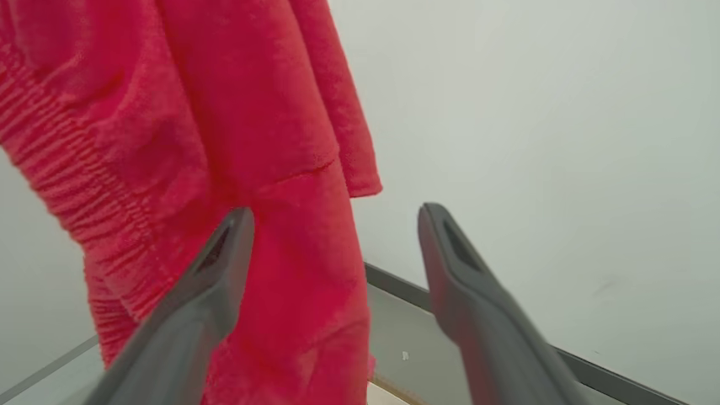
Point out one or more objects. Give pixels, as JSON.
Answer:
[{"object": "hanging garment", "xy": [153, 71]}]

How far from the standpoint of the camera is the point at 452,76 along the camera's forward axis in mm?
558

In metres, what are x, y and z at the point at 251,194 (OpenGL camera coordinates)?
(-0.031, 0.002, -0.118)

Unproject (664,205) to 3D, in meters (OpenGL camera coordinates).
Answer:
(0.324, -0.004, -0.476)

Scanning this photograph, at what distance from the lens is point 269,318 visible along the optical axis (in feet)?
0.415

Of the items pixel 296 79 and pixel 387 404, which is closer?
pixel 296 79

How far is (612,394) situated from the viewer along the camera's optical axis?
2.018ft

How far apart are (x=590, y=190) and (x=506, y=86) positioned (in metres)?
0.156

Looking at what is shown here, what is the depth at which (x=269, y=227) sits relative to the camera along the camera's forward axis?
0.400ft

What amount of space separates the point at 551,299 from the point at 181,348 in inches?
24.63

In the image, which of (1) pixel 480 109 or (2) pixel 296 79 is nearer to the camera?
(2) pixel 296 79

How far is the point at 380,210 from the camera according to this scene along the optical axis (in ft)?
2.402

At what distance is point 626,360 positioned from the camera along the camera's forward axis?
1.902 feet

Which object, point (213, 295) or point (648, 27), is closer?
point (213, 295)

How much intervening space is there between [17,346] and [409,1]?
2.569ft

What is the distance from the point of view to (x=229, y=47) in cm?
10.5

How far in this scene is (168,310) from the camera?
0.074 metres
